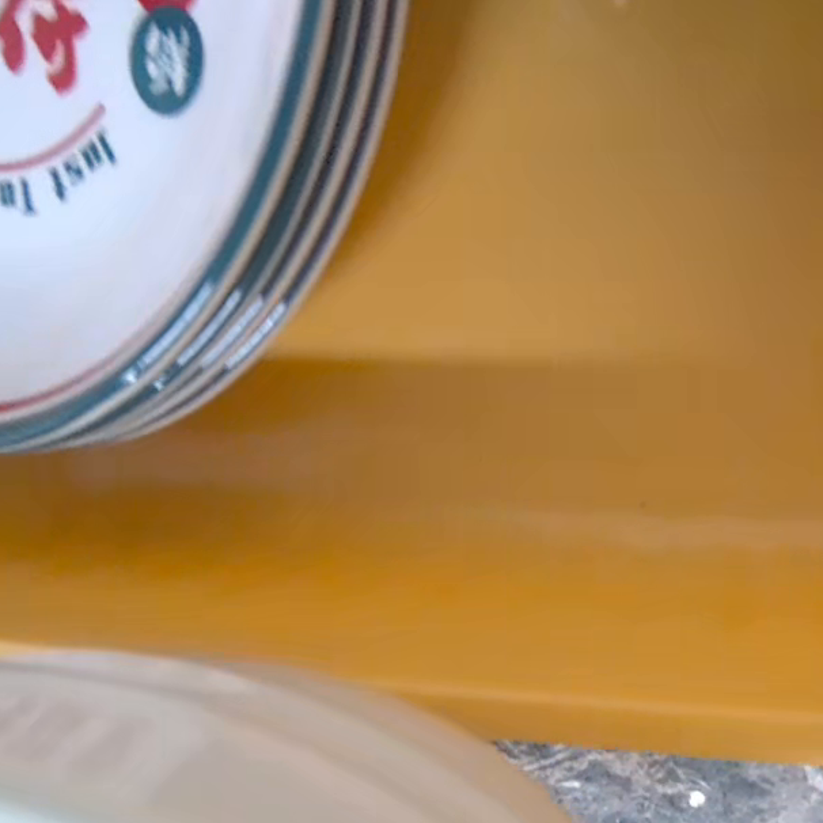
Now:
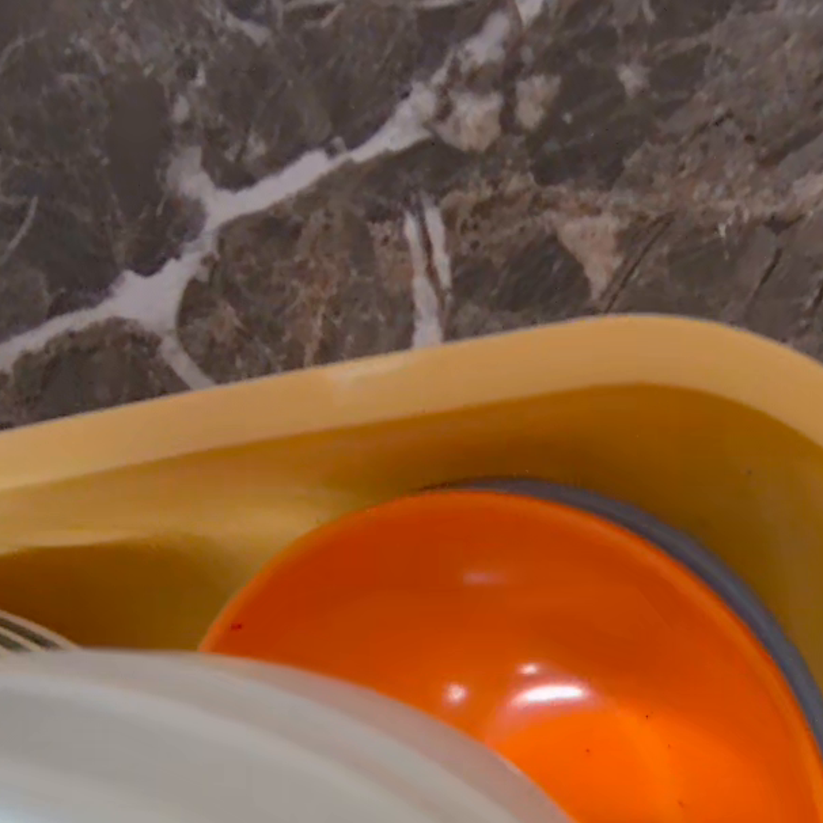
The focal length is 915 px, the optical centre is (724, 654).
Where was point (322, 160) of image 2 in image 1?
out of view
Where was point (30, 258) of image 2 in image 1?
out of view
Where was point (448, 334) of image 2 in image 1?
out of view
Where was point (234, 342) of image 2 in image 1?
out of view
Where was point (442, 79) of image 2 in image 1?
out of view
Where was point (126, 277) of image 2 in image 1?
out of view
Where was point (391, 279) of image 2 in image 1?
out of view
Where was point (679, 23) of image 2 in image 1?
out of view
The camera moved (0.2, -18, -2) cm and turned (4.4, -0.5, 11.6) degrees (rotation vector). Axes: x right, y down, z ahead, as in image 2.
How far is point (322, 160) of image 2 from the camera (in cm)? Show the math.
Same point in image 1: out of view, so can't triangulate
Estimated depth ≈ 19.2 cm
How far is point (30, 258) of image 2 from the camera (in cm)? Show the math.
Same point in image 1: out of view, so can't triangulate
Estimated depth ≈ 20.9 cm
